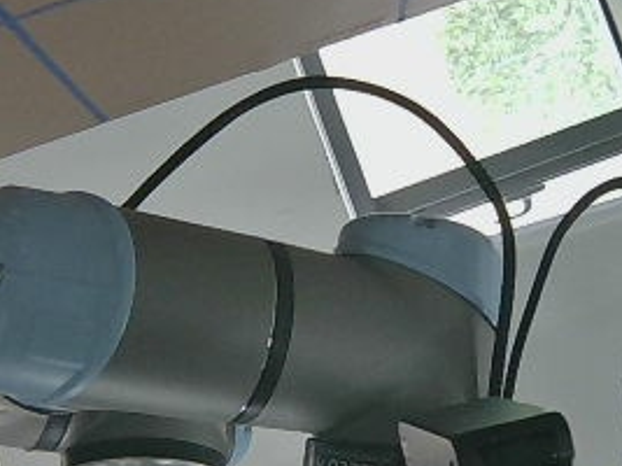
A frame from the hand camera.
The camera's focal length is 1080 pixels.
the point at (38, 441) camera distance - 22.3 in
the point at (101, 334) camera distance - 15.9 in
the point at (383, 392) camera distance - 18.0 in
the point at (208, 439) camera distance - 21.8 in
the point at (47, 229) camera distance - 16.0 in
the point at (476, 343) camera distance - 18.8 in
